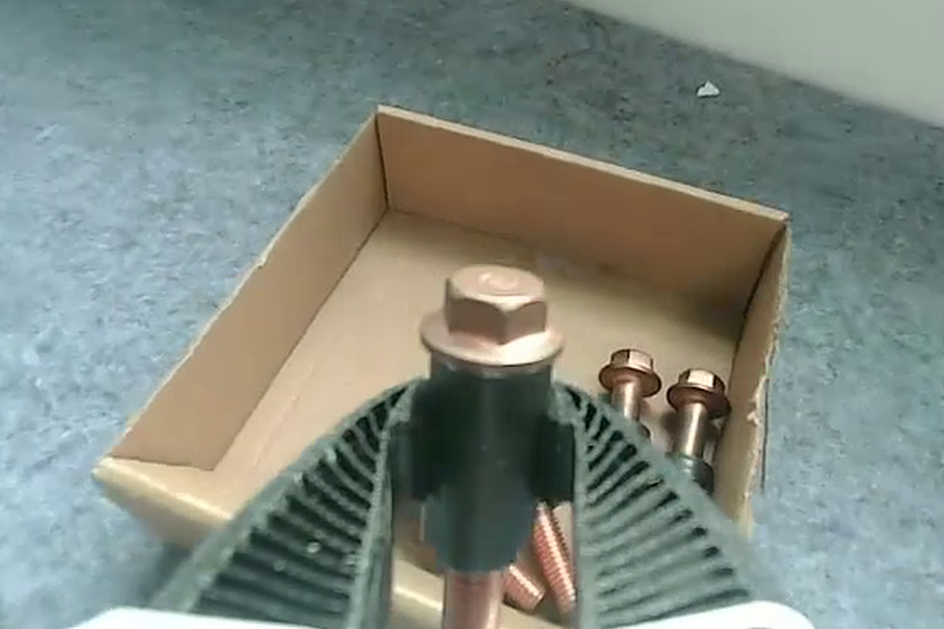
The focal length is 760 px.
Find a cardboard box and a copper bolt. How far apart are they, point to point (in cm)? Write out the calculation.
Cardboard box: at (668, 268), depth: about 27.9 cm
Copper bolt: at (630, 377), depth: about 24.5 cm
Offset in the image plane: about 3.9 cm
Depth offset = 27.9 - 24.5 = 3.4 cm
Straight-line distance = sqrt(offset in the image plane^2 + depth offset^2) = sqrt(3.9^2 + 3.4^2) = 5.2 cm
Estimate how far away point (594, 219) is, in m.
0.274
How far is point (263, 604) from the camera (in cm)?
7.7
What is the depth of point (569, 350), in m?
0.268
